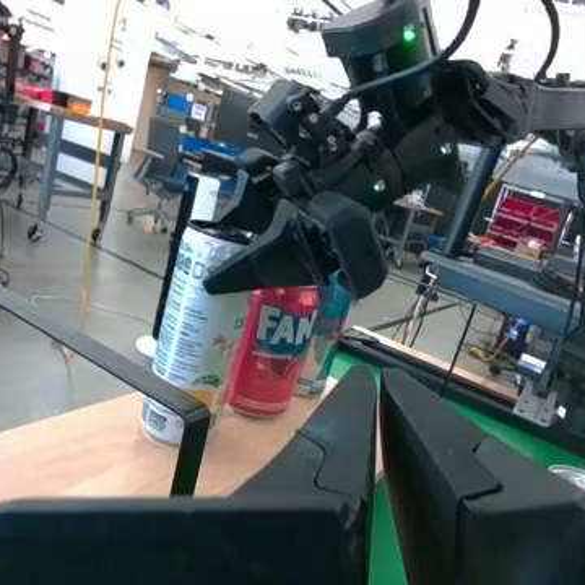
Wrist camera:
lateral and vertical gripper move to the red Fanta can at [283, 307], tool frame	Left 4.8 centimeters, then down 9.6 centimeters.
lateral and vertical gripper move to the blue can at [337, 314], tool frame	Left 0.4 centimeters, then down 13.4 centimeters.
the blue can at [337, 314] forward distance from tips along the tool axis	37.8 centimeters.
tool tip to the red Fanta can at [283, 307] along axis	29.5 centimeters.
